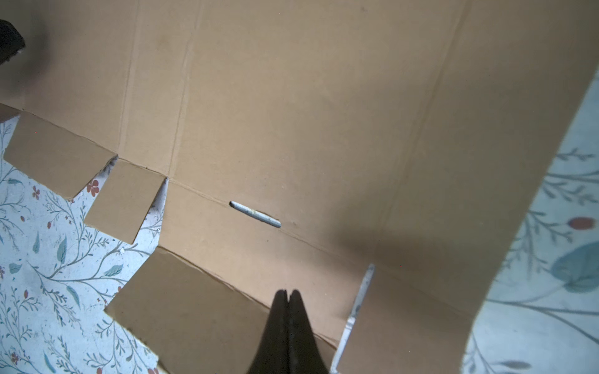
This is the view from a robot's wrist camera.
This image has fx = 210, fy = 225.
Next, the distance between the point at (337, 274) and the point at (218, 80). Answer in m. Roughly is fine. roughly 0.14 m
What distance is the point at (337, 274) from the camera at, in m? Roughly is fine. Around 0.13 m.
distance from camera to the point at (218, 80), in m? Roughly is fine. 0.14 m or so.
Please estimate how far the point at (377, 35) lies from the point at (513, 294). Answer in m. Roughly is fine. Around 0.14 m.
